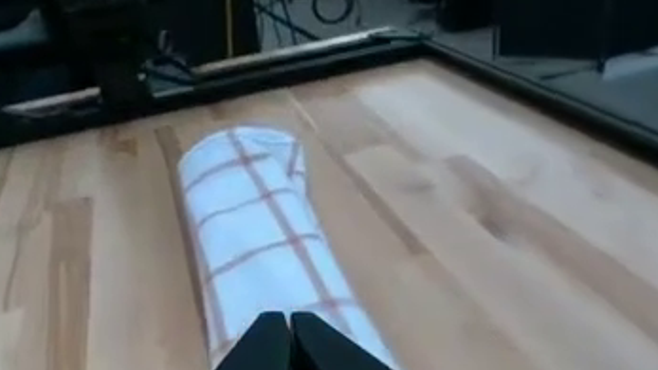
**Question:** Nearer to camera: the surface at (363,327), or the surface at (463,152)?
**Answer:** The surface at (363,327).

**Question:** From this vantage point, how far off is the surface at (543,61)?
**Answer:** About 145.7 in.

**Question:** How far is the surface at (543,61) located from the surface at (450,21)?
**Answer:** About 26.1 in.

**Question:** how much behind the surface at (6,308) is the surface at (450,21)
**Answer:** About 145.4 in.

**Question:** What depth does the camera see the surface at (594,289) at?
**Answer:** About 14.2 in.

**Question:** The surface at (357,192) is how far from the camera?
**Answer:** About 19.4 in.

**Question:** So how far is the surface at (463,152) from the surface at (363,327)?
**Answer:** About 10.9 in.

